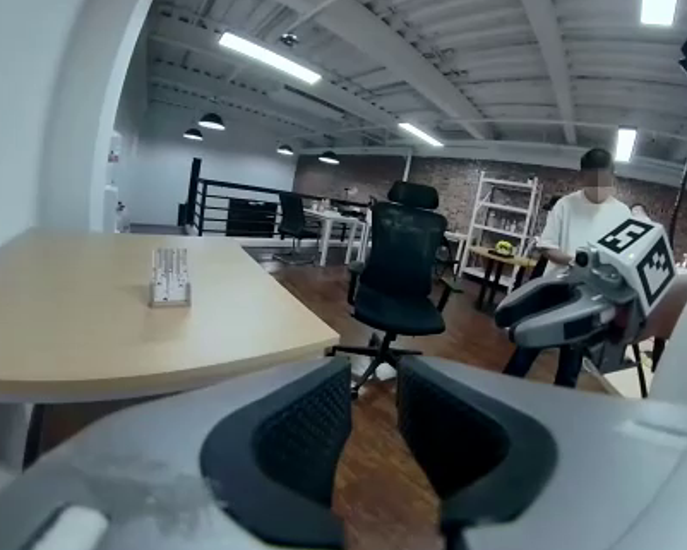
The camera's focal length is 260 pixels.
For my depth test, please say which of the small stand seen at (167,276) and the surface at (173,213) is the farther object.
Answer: surface at (173,213)
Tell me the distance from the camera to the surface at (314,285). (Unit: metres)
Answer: 3.0
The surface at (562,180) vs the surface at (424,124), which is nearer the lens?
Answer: surface at (562,180)
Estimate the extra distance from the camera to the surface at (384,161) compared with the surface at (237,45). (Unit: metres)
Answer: 2.8
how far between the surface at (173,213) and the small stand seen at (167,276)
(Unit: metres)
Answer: 4.5
